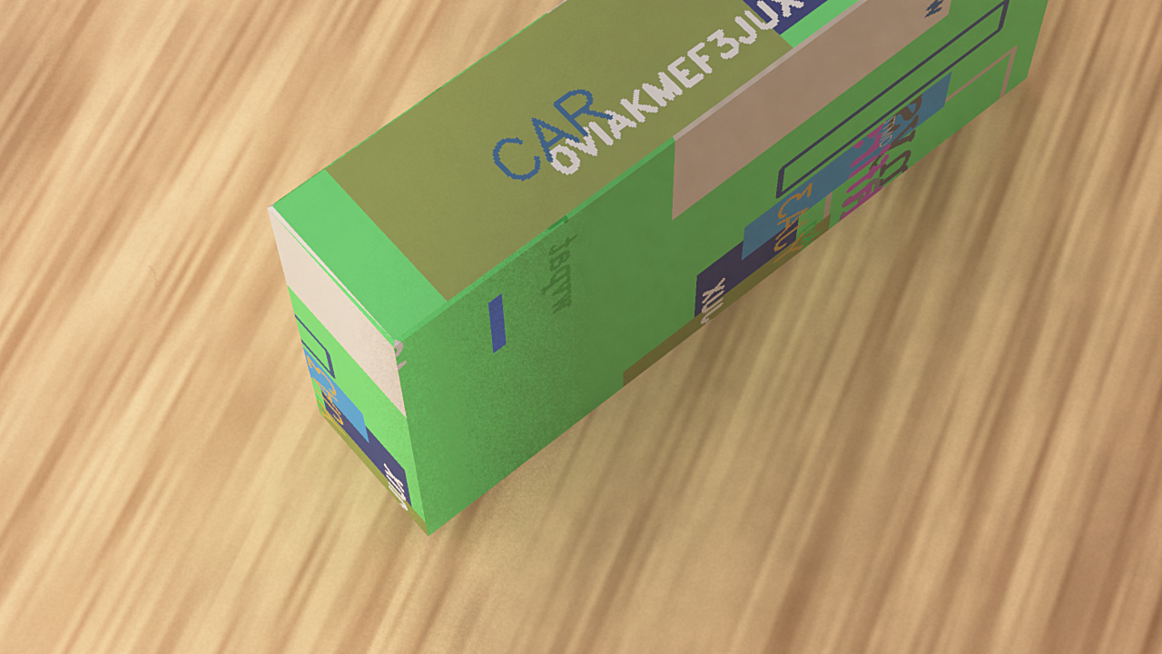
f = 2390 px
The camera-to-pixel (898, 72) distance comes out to 54cm.
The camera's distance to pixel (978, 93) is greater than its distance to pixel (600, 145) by 10cm.
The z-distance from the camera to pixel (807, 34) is 49cm.
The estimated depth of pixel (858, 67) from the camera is 52cm.
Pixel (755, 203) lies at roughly 53cm from the camera.
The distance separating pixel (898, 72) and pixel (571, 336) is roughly 10cm.
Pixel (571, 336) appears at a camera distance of 52cm.
